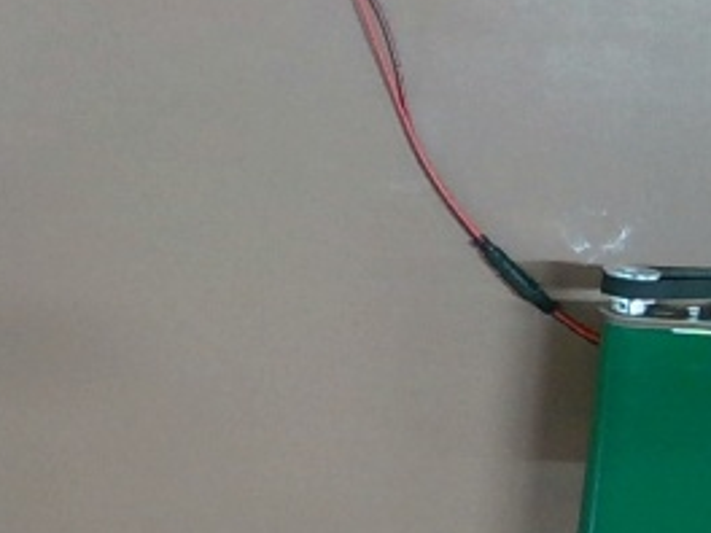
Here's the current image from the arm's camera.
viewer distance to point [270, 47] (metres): 0.563
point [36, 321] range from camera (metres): 0.577
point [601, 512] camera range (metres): 0.574
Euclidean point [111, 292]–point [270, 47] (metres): 0.163
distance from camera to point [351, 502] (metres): 0.627
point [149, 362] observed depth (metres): 0.592
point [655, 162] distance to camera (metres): 0.608
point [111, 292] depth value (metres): 0.580
